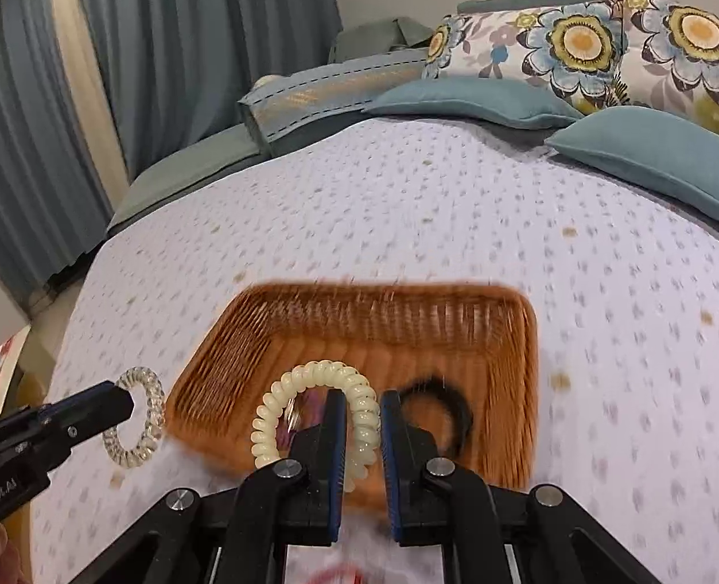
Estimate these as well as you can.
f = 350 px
Question: Please give distance of the surface at <552, 425> from the surface at <521, 152>. (Unit: cm) Answer in JSON.
Answer: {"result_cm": 56.7}

Question: Which of these is closer to the viewer: the surface at <649, 339> or the surface at <216, 92>? Answer in JSON.
Answer: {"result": "surface at <649, 339>"}

Question: For this image, is the camera closer to the surface at <552, 425> or not, when compared with the surface at <592, 62>? Answer in JSON.
Answer: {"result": true}

Question: camera to the surface at <455, 483> distance pls
(Unit: cm) Answer in JSON.
Answer: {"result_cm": 7.3}

